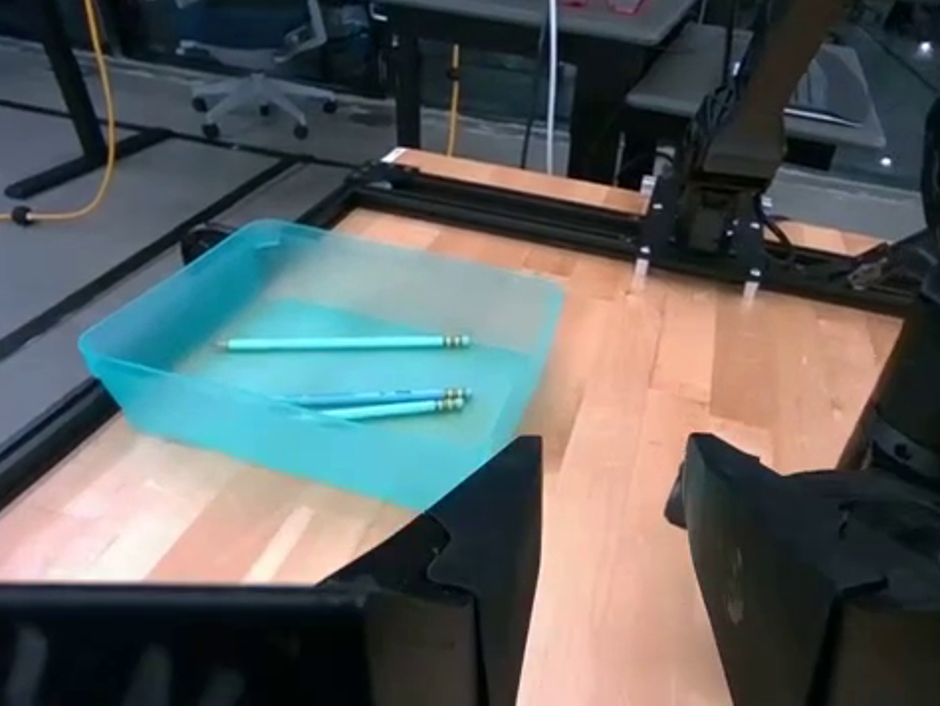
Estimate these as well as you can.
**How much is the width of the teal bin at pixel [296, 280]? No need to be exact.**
26 cm

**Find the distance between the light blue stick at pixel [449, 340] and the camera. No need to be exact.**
51 cm

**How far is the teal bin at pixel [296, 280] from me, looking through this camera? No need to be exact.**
53 cm

